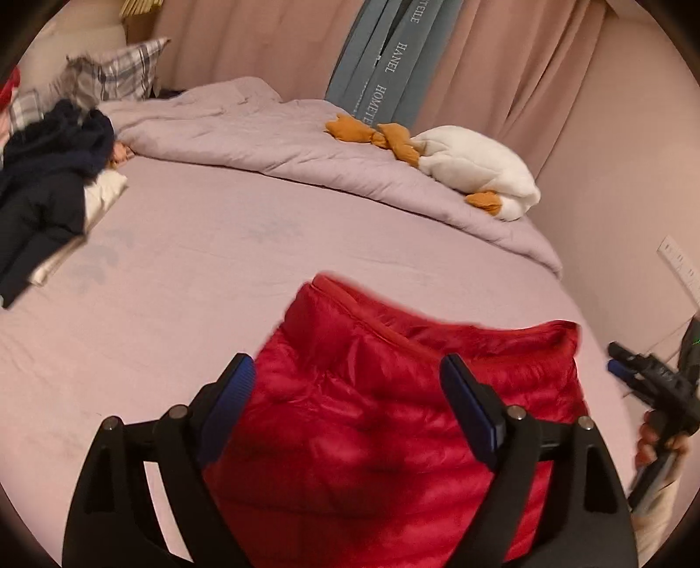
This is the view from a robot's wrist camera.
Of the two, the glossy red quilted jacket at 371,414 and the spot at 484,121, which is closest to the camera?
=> The glossy red quilted jacket at 371,414 is closer to the camera.
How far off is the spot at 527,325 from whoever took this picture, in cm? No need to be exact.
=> Close to 48 cm.
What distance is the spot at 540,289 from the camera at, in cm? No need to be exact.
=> I'd estimate 63 cm.
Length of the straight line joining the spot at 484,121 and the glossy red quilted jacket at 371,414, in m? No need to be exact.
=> Estimated: 1.48 m.
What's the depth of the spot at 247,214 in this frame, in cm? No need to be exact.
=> The camera is 44 cm from the spot at 247,214.
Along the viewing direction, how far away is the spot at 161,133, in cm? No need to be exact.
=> I'd say 45 cm.
